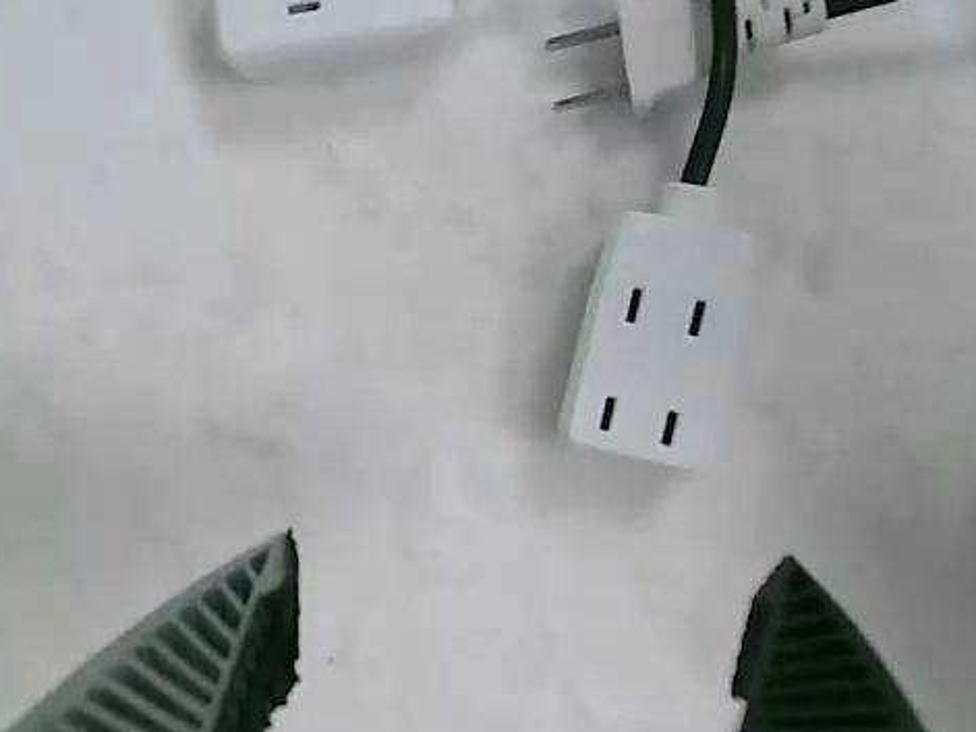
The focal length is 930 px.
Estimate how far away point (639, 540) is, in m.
0.204
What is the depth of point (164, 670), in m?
0.099
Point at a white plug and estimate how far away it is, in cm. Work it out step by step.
Position in the image: (649, 395)
Edges: (634, 457), (699, 187)
Apparent span = √((699 - 634)² + (457 - 187)²) = 278 px
True span ≈ 5.6 cm
Depth = focal length × true span / apparent span = 930 × 5.6 / 278 = 18.7 cm
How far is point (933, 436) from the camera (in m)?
0.194
